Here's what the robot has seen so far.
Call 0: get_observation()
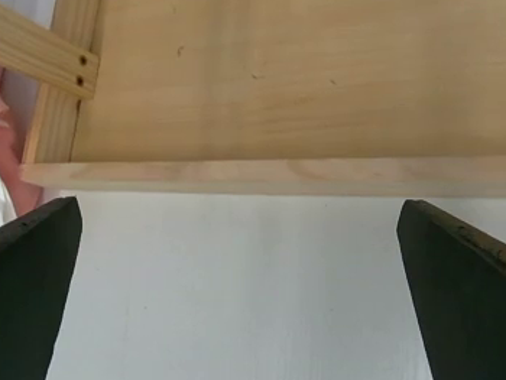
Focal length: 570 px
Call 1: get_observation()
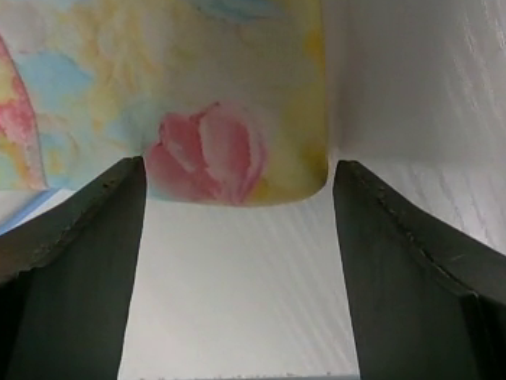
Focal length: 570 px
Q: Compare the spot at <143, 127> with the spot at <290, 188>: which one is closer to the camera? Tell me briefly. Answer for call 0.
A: Looks like the spot at <290, 188>.
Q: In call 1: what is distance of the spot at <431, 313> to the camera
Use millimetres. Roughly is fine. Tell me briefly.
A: Approximately 82 mm.
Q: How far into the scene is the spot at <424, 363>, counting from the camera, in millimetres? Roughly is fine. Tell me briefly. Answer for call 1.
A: It's 86 mm away.
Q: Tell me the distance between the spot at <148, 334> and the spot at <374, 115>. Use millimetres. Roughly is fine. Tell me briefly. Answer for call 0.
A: ~253 mm
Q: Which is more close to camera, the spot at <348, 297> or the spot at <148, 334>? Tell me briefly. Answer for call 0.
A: The nearer one is the spot at <348, 297>.
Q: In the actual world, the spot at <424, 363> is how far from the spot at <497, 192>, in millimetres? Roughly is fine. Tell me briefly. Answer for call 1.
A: That's roughly 78 mm.
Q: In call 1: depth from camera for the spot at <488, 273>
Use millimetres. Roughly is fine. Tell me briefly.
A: Looks like 80 mm.
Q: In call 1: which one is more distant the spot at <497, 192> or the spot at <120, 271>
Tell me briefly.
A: That would be the spot at <497, 192>.
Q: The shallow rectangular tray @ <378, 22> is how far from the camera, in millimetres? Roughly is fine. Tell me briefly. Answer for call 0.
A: 447 mm.
